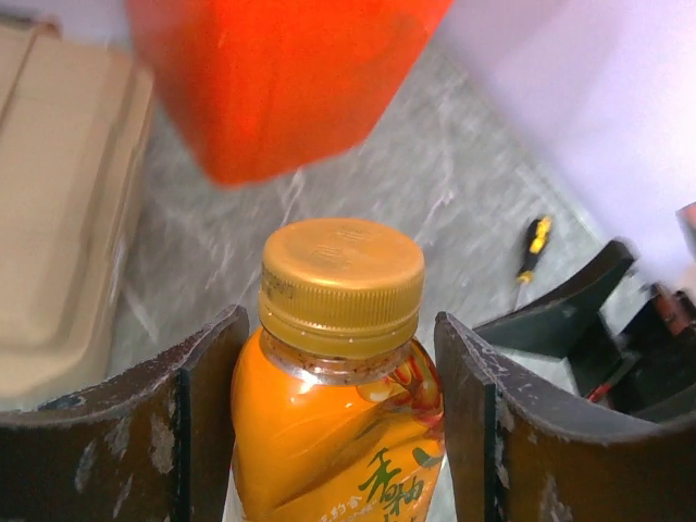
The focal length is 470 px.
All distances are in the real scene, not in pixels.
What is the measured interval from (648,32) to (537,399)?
2.262ft

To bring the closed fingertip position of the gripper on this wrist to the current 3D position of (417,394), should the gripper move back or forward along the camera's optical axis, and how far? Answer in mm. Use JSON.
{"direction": "back", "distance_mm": 34}

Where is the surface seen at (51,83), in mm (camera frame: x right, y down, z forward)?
(-181, -109, 292)

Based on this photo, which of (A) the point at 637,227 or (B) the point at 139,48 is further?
(A) the point at 637,227

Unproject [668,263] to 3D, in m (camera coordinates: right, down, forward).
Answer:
(0.484, 0.004, 0.685)

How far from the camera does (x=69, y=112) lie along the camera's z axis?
0.945 ft

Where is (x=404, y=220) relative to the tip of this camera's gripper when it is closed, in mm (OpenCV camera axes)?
(73, -71, 455)

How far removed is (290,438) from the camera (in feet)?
0.331

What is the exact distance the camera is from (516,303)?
602mm

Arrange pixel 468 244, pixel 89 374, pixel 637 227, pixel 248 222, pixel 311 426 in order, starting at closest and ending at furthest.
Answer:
pixel 311 426 → pixel 89 374 → pixel 248 222 → pixel 468 244 → pixel 637 227

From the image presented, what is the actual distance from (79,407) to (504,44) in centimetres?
82.3

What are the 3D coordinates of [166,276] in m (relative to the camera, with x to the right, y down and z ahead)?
(-0.184, 0.016, 0.483)

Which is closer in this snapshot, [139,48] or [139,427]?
[139,427]

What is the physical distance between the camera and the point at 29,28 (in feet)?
0.998

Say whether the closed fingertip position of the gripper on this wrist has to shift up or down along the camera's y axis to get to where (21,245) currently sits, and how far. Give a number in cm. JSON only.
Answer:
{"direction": "up", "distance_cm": 2.7}

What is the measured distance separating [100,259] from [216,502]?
22.1 cm

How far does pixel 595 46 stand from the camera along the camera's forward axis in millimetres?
637

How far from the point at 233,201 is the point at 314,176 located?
0.357 feet

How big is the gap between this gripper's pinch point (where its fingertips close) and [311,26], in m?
0.291

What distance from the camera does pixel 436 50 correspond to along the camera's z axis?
772 mm

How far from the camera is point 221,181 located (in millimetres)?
532

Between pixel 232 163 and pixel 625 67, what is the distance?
0.537m

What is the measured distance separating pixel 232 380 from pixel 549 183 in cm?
71.0

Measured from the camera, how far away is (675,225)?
65.4 cm

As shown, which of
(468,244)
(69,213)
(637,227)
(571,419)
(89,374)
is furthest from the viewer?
(637,227)

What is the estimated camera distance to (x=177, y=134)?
55.7 cm

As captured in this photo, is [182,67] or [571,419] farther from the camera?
[182,67]
